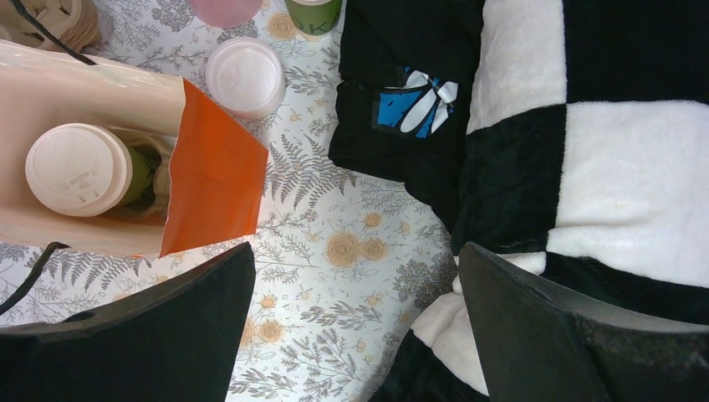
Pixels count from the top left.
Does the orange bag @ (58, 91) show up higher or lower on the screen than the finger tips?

Higher

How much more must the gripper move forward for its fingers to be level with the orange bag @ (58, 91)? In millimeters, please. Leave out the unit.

199

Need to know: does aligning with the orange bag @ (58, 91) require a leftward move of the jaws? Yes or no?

Yes

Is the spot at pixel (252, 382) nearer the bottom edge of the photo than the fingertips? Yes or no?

Yes

